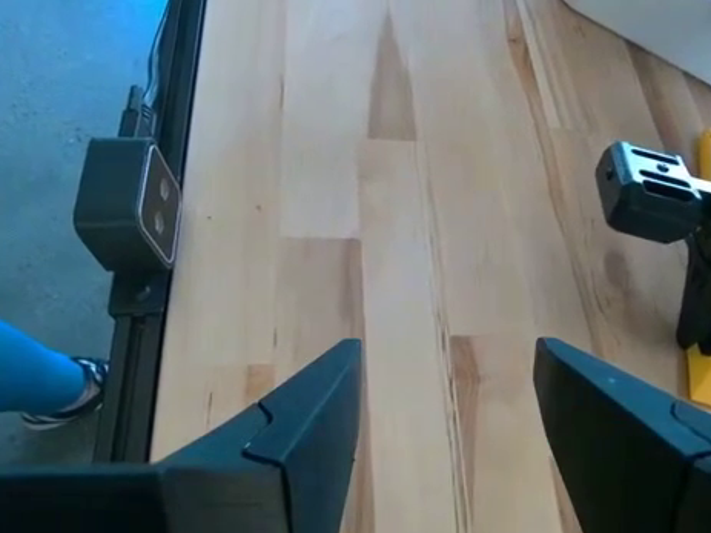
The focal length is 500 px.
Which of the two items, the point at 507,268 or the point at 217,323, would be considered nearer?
the point at 217,323

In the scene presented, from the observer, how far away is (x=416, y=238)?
281mm

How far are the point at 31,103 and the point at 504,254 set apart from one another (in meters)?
1.345

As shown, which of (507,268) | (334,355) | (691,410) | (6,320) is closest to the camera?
(691,410)

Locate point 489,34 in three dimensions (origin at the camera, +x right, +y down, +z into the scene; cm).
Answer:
(9.9, -17.2, 36.2)

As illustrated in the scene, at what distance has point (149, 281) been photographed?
0.812ft

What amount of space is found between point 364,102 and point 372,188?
0.065 m

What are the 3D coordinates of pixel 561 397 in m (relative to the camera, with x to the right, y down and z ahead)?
(0.038, 0.024, 0.088)

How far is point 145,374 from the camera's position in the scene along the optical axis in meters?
0.235

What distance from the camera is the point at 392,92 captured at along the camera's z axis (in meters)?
0.326

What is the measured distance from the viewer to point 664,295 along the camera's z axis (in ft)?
0.924

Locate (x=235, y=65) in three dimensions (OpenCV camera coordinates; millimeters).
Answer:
(-74, -126, 321)

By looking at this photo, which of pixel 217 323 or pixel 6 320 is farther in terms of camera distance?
pixel 6 320

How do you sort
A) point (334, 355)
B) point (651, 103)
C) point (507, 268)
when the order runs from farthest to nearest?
point (651, 103), point (507, 268), point (334, 355)

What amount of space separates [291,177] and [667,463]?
25.5cm

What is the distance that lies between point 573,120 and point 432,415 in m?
0.230

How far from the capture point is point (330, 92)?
12.59 inches

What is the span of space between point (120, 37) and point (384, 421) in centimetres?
146.2

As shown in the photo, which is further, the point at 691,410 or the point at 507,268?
the point at 507,268

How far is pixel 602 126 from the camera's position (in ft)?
1.101

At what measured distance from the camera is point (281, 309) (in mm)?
255

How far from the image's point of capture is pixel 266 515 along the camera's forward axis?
0.053m

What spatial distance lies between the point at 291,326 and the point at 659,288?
0.717 feet
